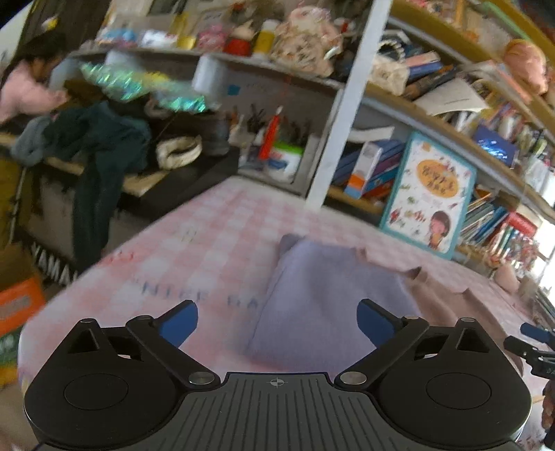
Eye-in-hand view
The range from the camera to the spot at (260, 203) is 50 cm.
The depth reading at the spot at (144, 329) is 8 cm.
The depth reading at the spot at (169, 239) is 29 cm.
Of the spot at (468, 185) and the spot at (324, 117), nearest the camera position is the spot at (468, 185).
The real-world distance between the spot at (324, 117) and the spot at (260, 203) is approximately 47 cm.
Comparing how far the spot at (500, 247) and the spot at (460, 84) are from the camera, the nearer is the spot at (460, 84).
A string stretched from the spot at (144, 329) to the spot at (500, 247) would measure 99 cm.
